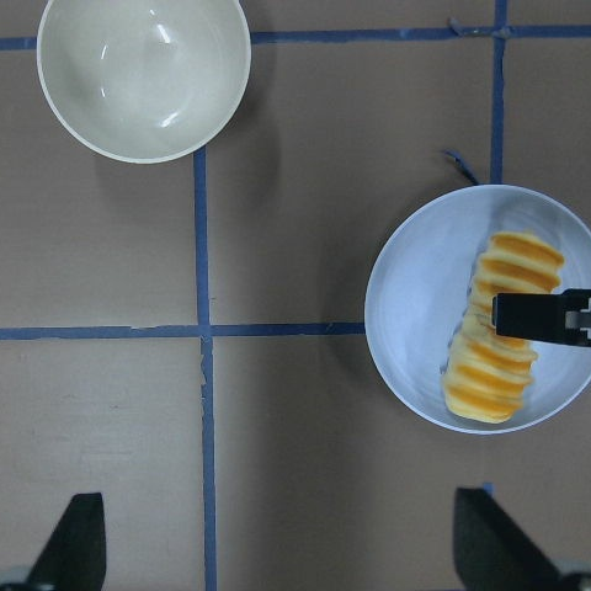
> Shift the hand to face the white bowl @ (144, 76): how much over and up or down (cm)? Use signs: + is right and up.
-8.5, +20.0
> Where along the depth axis is the white bowl @ (144, 76), counting from the camera (cm)?
46.0
